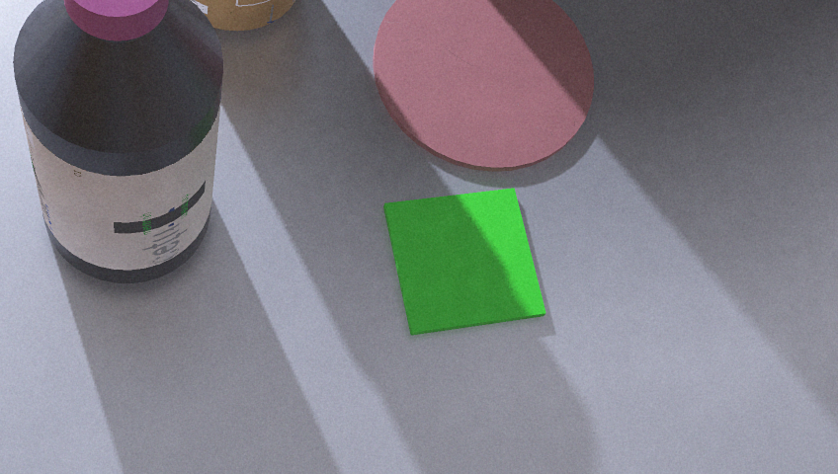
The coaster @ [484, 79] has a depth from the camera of 0.56 meters.
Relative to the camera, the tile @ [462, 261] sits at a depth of 0.53 meters.
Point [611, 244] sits 0.55 meters from the camera.
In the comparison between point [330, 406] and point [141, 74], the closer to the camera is point [141, 74].
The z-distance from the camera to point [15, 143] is 0.52 meters.
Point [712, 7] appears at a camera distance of 0.61 meters.
